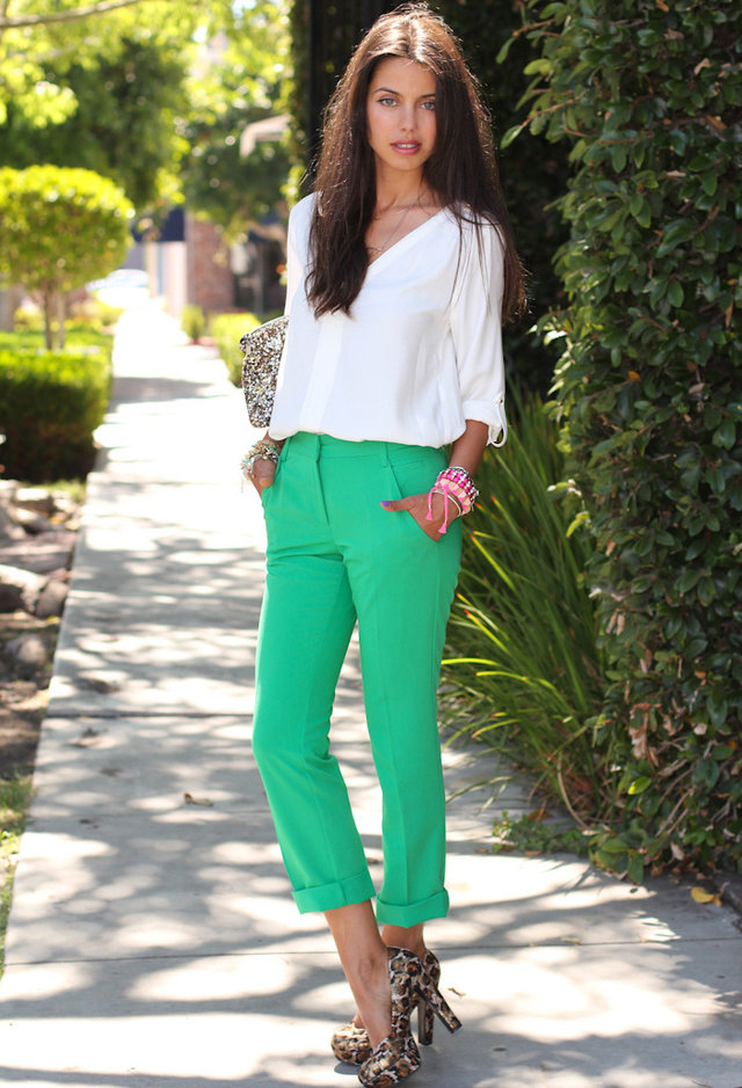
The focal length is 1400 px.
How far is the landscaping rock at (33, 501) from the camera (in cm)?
1075.0
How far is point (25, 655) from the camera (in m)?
6.465
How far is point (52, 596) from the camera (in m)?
7.504
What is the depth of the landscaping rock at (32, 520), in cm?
994.5
